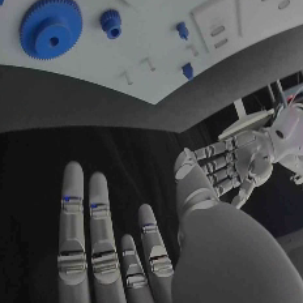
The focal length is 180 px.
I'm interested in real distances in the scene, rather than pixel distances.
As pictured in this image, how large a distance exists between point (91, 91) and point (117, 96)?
65 millimetres

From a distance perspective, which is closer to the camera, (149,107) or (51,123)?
(51,123)

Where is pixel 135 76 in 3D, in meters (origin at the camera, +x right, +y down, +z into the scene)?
(-0.031, -0.106, 0.311)

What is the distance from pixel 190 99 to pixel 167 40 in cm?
28.4

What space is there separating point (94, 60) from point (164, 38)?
0.328 feet

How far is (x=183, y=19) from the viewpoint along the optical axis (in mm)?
228

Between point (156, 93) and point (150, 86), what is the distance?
0.116ft

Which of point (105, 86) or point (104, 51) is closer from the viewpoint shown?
point (104, 51)

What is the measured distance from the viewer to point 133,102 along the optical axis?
409 millimetres

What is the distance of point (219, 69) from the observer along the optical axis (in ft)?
1.36

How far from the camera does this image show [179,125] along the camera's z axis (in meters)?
0.74

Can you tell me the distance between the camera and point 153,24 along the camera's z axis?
0.22 metres

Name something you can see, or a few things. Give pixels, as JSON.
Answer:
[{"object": "board", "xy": [157, 0]}, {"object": "gear", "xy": [48, 26]}]

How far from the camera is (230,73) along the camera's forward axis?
17.82 inches

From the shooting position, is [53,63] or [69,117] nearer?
[53,63]

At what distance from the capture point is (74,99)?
29.3 cm

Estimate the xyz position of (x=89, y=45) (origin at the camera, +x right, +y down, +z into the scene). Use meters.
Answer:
(-0.078, -0.107, 0.207)

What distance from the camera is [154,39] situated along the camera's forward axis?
250mm
